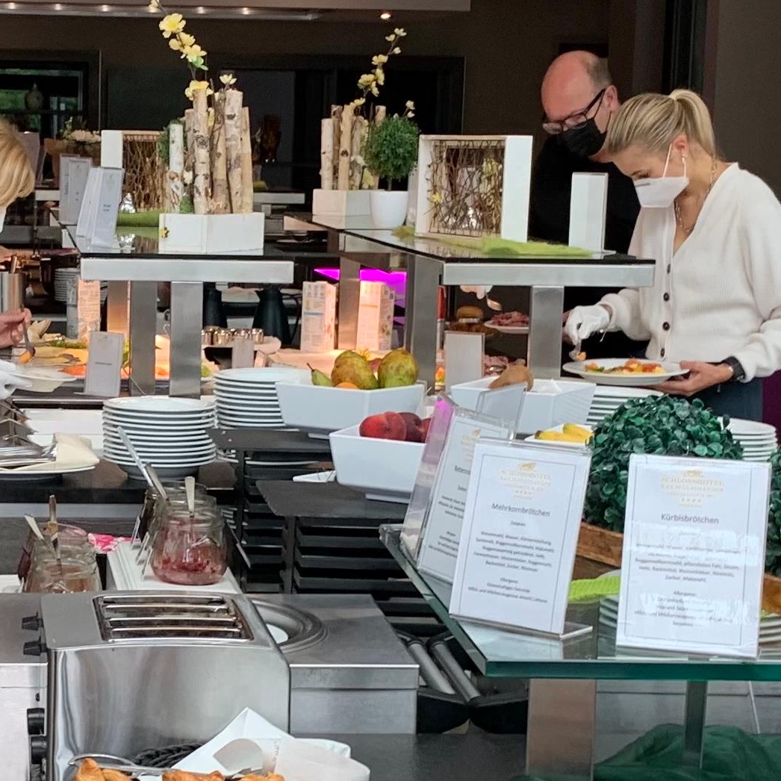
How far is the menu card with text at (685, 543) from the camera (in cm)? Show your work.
Edges: (694, 457), (694, 655)
Physical span ≈ 16.1 cm
Span in pixels = 655 - 457 = 198 px
Focal length ≈ 1930 px
Depth = focal length · physical span / span in pixels = 1930 · 16.1 / 198 = 156.9 cm
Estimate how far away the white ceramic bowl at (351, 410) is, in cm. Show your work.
Edges: (279, 405), (423, 406)
Physical span ≈ 26.8 cm
Span in pixels = √((423 - 279)² + (406 - 405)²) = 144 px
Depth = focal length · physical span / span in pixels = 1930 · 26.8 / 144 = 359.2 cm
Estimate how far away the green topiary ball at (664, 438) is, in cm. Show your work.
Edges: (584, 506), (729, 420)
Physical span ≈ 16.2 cm
Span in pixels = √((729 - 584)² + (506 - 420)²) = 169 px
Depth = focal length · physical span / span in pixels = 1930 · 16.2 / 169 = 185.0 cm
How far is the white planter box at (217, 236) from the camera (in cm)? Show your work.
Edges: (158, 233), (264, 233)
Physical span ≈ 23.2 cm
Span in pixels = 264 - 158 = 106 px
Depth = focal length · physical span / span in pixels = 1930 · 23.2 / 106 = 422.4 cm
